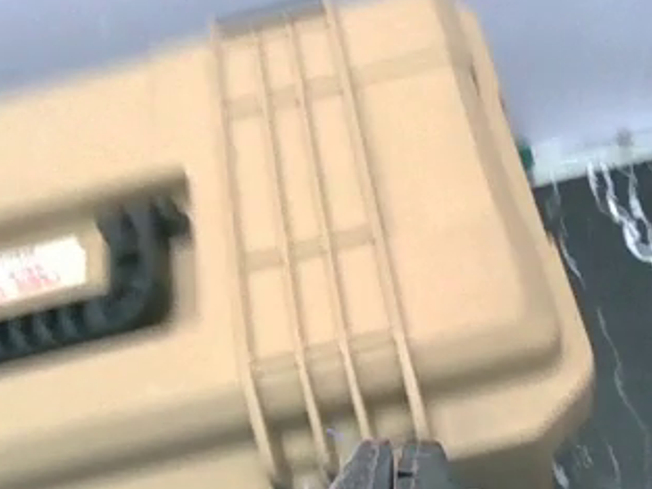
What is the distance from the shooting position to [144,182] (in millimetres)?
391

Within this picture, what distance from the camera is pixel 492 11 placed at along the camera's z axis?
55.6cm

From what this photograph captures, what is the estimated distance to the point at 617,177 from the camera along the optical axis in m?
0.609

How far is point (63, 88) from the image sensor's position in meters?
0.440

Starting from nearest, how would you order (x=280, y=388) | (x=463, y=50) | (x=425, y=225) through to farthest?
(x=280, y=388) < (x=425, y=225) < (x=463, y=50)

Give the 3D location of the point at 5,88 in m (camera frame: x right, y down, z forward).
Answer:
(-0.185, -0.089, 0.570)

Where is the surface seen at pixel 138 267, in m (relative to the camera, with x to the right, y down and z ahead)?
(-0.072, 0.010, 0.368)

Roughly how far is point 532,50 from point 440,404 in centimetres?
32.9

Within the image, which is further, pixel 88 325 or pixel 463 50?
pixel 463 50

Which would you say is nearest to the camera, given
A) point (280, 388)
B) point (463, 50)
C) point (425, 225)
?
point (280, 388)

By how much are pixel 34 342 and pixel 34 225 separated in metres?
0.065

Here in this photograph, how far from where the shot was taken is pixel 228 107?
0.407m

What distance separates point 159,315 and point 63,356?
0.129 feet

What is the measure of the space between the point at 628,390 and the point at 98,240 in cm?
30.8

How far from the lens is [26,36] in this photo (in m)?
0.546

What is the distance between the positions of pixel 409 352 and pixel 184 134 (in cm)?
15.1

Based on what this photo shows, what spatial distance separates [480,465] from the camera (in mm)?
328

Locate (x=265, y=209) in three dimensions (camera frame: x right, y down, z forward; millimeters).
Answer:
(-22, -13, 366)

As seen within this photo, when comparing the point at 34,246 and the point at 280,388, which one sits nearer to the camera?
the point at 280,388

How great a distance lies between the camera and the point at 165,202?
0.387 metres

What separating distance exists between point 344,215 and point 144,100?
12.0 cm

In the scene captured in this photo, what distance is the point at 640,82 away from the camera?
1.987 feet
